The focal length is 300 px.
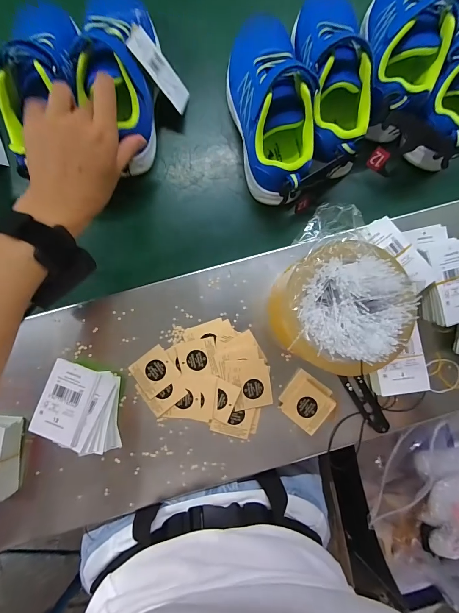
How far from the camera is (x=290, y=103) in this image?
322 mm

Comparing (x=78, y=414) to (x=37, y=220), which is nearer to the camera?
(x=37, y=220)

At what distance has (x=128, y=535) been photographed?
1.084 feet

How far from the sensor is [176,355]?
0.343m

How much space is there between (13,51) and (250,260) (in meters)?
0.314

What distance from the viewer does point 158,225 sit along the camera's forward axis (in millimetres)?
379

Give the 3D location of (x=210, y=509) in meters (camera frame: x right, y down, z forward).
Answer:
(-0.021, 0.218, 0.326)

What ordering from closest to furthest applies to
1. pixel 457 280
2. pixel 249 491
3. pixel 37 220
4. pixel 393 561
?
pixel 37 220 → pixel 457 280 → pixel 249 491 → pixel 393 561

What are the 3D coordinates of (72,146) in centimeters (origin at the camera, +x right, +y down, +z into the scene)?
(-13.4, -13.7, 26.1)

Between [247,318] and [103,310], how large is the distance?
0.163m

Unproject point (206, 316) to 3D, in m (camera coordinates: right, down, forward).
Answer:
(-0.027, 0.012, 0.349)

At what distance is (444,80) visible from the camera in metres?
0.333

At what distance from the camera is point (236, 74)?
340mm

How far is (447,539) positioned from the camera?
0.498m

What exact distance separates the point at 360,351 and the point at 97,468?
1.016 ft

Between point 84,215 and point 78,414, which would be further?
point 78,414

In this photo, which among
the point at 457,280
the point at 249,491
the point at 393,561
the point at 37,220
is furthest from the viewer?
the point at 393,561

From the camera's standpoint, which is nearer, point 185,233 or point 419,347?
point 419,347

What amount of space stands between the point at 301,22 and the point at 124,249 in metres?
0.334

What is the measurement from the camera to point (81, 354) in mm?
341

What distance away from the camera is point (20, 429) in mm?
330

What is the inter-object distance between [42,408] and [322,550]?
0.327 meters

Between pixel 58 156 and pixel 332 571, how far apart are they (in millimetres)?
455
